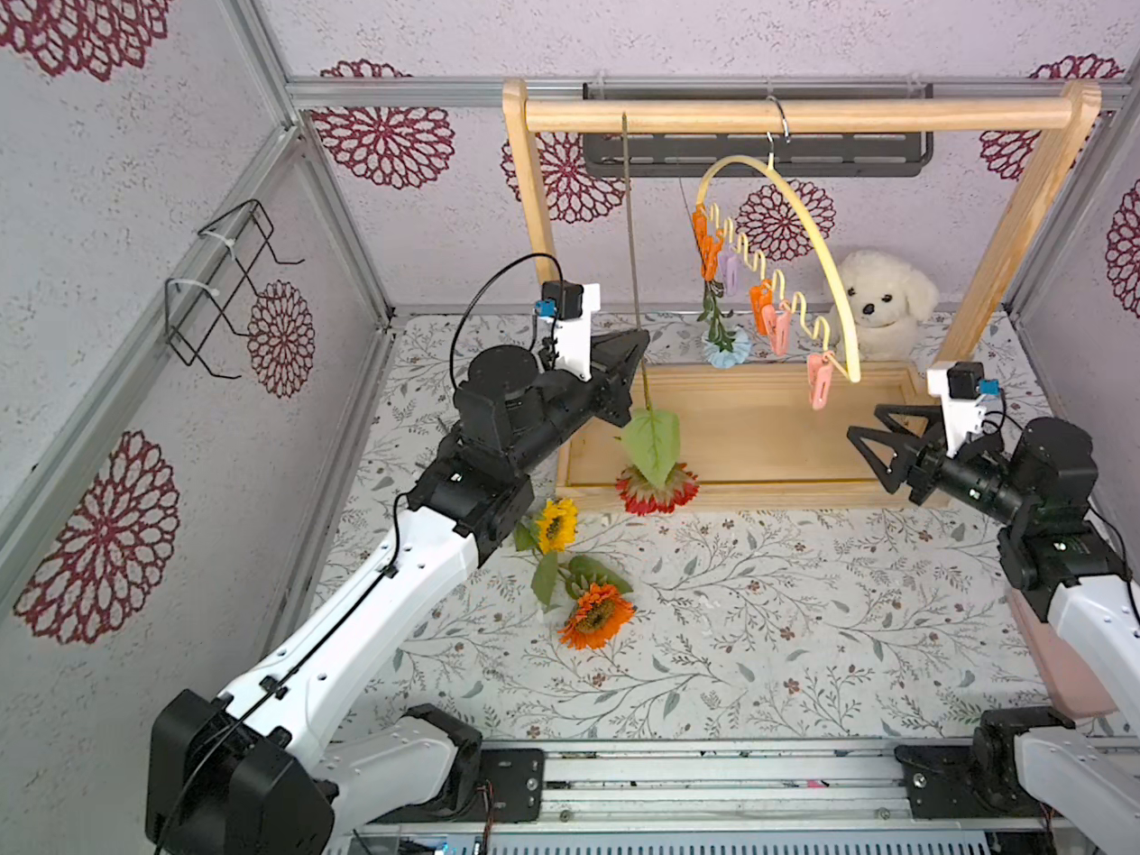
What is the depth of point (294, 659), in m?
0.434
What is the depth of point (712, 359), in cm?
101.1
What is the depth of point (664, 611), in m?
0.889
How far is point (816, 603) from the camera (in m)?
0.892
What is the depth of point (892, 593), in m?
0.901
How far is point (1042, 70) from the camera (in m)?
0.946
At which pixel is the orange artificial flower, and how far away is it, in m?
(602, 611), 0.842 m
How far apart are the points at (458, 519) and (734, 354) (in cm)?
56.1
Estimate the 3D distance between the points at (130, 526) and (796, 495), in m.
0.783
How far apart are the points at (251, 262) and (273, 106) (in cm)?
25.2
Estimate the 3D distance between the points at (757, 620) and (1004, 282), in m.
0.515
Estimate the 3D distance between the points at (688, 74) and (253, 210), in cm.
60.2
